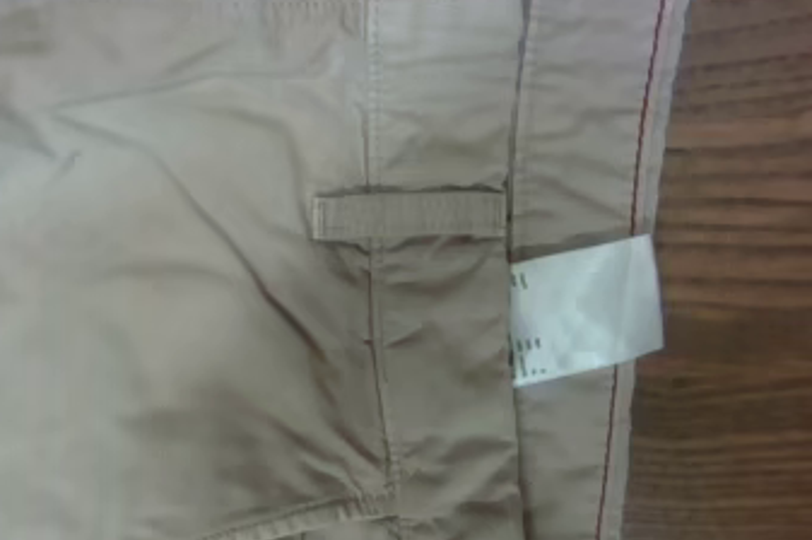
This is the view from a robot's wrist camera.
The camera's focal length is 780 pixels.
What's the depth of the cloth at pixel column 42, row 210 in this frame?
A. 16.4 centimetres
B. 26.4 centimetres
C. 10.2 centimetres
B
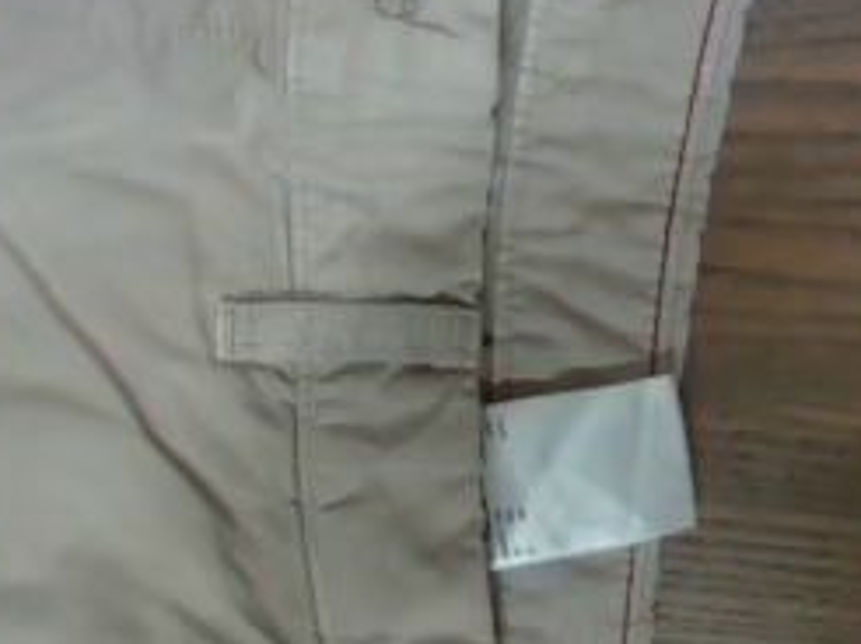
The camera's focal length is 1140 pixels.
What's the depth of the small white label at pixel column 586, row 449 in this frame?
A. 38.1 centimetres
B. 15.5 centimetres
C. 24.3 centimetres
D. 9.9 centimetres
C
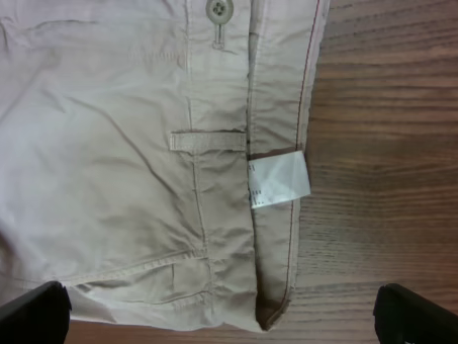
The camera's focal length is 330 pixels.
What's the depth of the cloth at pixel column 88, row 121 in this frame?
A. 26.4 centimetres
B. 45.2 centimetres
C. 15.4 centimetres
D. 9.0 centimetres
A
